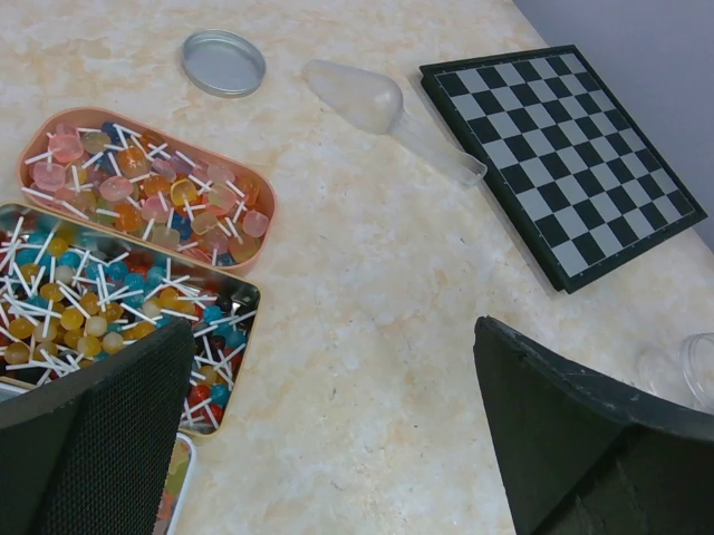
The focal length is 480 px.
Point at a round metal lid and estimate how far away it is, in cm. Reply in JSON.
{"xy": [222, 60], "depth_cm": 50.5}
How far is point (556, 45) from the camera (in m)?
0.776
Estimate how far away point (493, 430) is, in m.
0.130
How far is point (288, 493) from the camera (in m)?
0.352
